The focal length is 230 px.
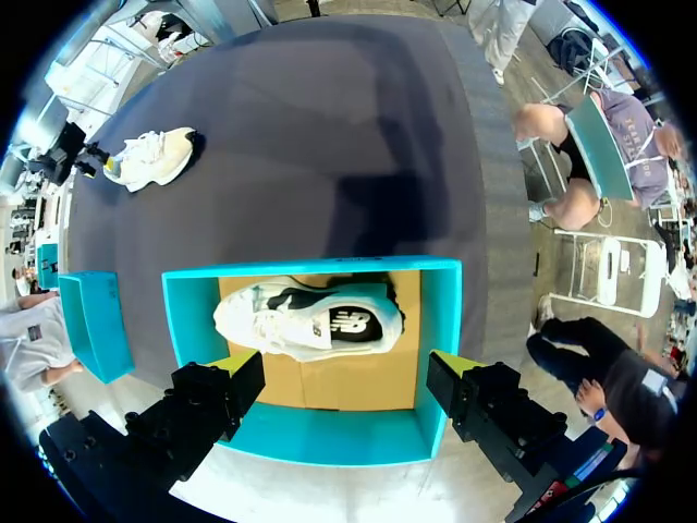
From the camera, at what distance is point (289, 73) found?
0.341 meters

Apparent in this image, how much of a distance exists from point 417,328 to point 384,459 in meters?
0.224

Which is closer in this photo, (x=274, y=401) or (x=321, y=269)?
(x=321, y=269)

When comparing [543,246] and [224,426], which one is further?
[543,246]

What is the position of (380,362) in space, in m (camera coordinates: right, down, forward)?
(0.058, 0.163, 0.369)

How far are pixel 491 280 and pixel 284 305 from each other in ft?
1.136

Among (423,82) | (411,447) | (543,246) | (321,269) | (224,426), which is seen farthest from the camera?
(543,246)

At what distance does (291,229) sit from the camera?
36.4cm

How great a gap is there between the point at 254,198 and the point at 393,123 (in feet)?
0.907

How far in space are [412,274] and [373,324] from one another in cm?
10.6

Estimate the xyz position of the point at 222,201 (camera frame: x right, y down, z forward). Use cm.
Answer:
(-22.8, -12.1, 36.8)

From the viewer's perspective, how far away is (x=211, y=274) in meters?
0.234

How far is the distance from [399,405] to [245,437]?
0.288 meters

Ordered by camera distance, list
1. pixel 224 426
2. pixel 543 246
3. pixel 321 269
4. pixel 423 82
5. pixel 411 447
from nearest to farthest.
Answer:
pixel 224 426 < pixel 321 269 < pixel 411 447 < pixel 423 82 < pixel 543 246

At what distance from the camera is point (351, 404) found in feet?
1.234

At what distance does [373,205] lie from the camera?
354 millimetres

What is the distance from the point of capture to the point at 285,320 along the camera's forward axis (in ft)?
0.911

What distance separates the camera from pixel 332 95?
342 mm

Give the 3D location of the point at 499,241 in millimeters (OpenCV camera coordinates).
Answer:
(273, -46, 346)

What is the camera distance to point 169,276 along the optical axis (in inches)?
9.39

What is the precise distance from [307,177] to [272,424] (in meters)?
0.441

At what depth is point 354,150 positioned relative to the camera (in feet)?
1.146

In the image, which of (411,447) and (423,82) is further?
(423,82)
